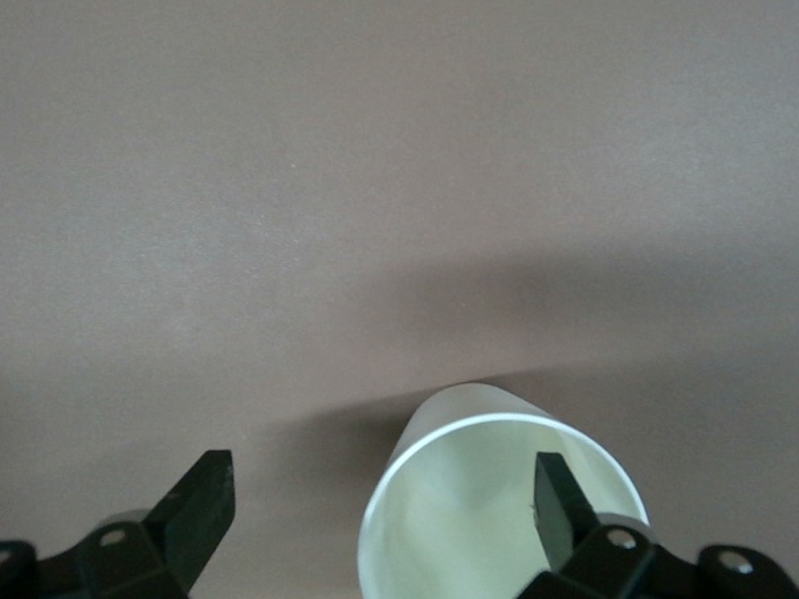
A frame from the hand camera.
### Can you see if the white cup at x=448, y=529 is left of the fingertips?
No

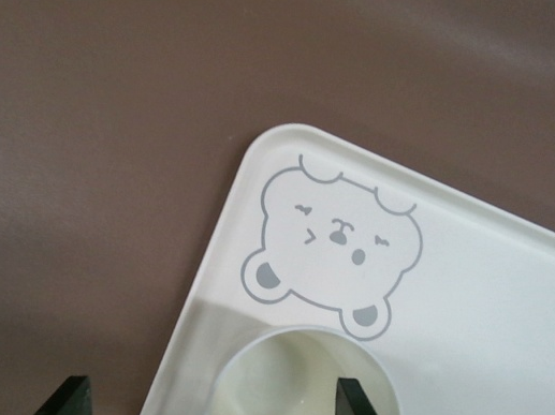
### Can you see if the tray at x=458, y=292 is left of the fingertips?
No

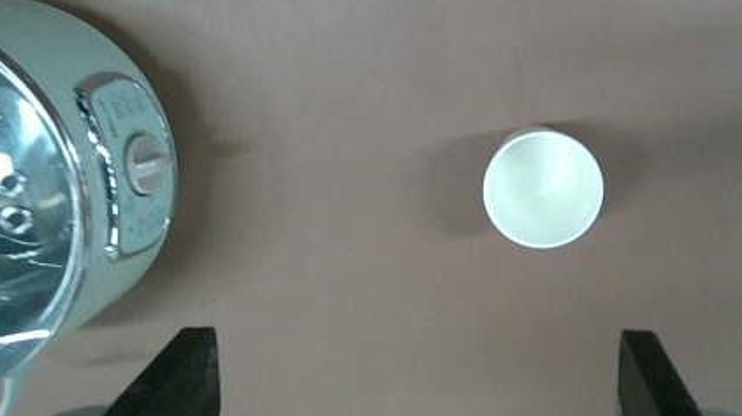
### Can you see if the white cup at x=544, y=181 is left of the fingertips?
No

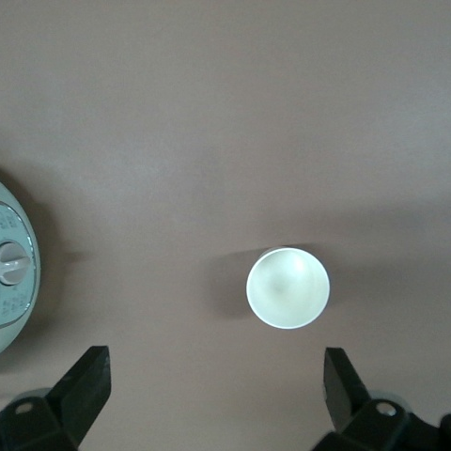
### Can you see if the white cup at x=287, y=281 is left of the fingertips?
No

